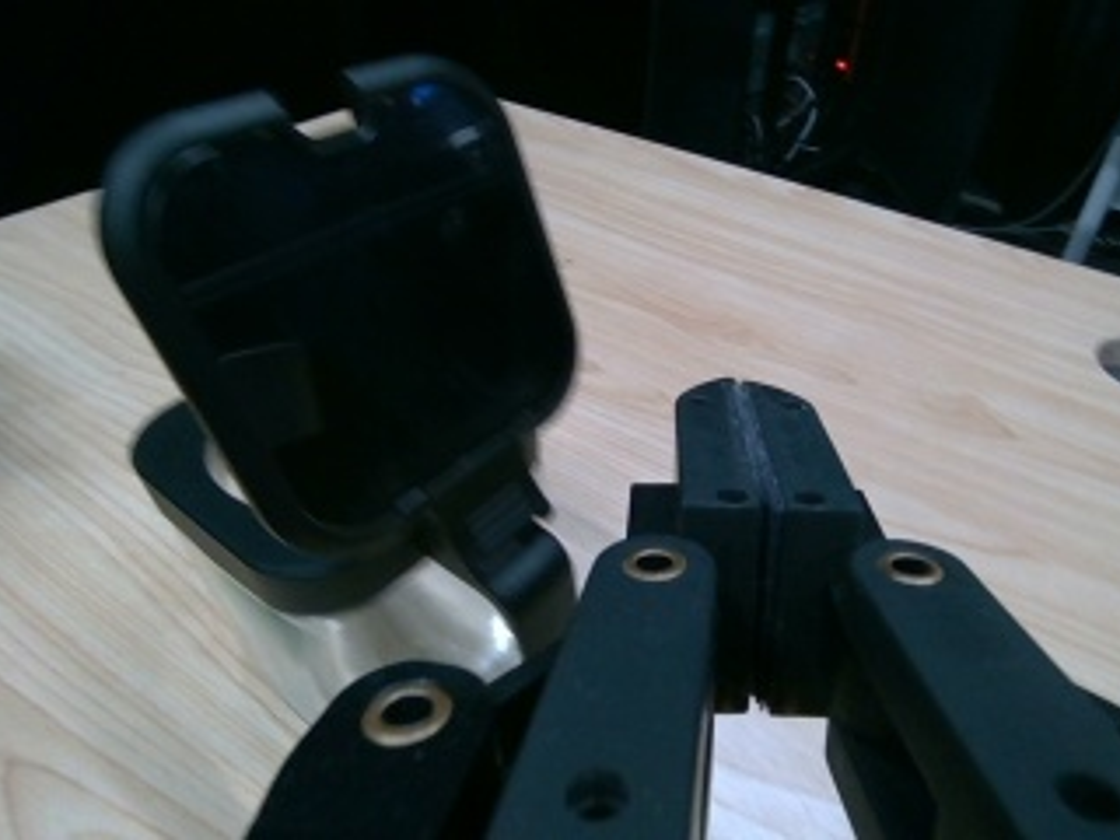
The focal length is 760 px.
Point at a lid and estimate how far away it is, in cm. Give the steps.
Location: (334, 264)
Edges: (278, 105), (419, 527)
Apparent size = √((419 − 278)² + (527 − 105)²) = 445 px
True size ≈ 7.3 cm
Distance = focal length × true size / apparent size = 760 × 7.3 / 445 = 12.5 cm
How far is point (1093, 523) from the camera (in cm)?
27.5
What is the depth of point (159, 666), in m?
0.216
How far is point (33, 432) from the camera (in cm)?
28.7
